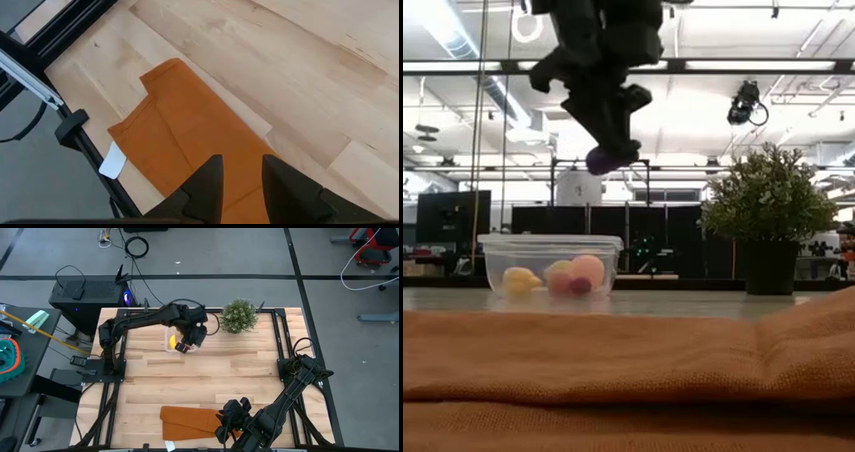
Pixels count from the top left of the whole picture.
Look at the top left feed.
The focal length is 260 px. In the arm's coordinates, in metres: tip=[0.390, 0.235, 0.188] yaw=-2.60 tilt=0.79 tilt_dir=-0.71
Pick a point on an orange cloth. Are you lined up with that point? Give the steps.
Orange cloth: pixel (196, 147)
Spot straight below the gripper: (287, 201)
Offset right in the picture ≈ -0.111 m
Offset up in the picture ≈ 0.070 m
Picture right, in the arm's axes = (cos(yaw), sin(yaw)) = (cos(-2.60), sin(-2.60)) = (-0.857, -0.516)
Picture up, in the arm's axes = (-sin(yaw), cos(yaw)) = (0.516, -0.857)
Move = offset right × picture right + offset up × picture up = -0.111 × (-0.857, -0.516) + 0.070 × (0.516, -0.857) = (0.131, -0.003) m
Target = tip + move = (0.390, 0.235) + (0.131, -0.003) = (0.521, 0.232) m
Distance to move = √(0.131² + (-0.003)²) = 0.131 m
Lined up (within 0.02 m)? 0.131 ≥ 0.02, so no
